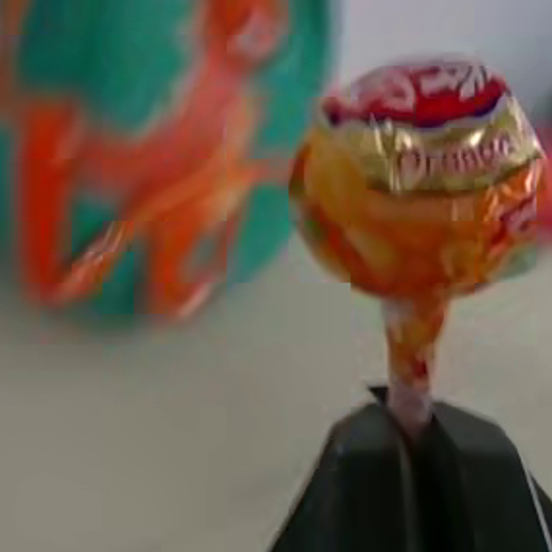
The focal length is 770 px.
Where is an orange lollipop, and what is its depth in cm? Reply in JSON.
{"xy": [419, 173], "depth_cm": 8.4}
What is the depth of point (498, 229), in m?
0.09
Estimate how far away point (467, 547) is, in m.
0.07
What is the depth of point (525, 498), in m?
0.07
